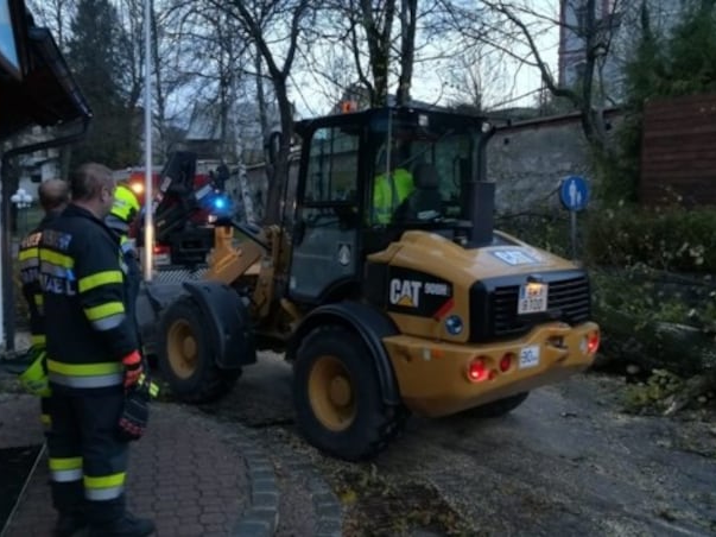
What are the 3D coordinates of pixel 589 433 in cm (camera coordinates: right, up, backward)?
(182, -129, -655)

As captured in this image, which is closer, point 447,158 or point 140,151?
point 447,158

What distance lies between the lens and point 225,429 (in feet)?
20.2

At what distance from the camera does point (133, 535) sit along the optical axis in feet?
13.0

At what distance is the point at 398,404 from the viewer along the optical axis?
17.5 ft

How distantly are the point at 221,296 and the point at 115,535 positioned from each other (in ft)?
10.2

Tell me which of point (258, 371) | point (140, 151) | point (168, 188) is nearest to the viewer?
point (258, 371)

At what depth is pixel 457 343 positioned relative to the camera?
5090 millimetres

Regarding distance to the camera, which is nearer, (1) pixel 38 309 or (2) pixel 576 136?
(1) pixel 38 309

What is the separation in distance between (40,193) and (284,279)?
7.18 feet

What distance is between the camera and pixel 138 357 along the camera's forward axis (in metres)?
3.77

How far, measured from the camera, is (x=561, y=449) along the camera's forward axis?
20.0 ft

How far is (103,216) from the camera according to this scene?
4.05 meters

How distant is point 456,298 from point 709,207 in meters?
6.46

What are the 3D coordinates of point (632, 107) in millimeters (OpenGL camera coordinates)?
(4108, 2410, -12469)

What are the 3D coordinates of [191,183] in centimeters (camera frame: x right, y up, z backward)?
(-218, 111, -1098)

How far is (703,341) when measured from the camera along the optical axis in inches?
290

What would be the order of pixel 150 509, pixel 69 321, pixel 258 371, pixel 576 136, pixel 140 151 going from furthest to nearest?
pixel 140 151 > pixel 576 136 > pixel 258 371 > pixel 150 509 > pixel 69 321

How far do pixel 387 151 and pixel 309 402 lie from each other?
1.85 meters

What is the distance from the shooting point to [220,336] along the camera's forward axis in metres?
6.61

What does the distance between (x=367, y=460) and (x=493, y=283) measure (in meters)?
1.52

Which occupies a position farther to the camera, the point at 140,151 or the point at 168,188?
the point at 140,151

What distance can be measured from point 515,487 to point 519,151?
405 inches
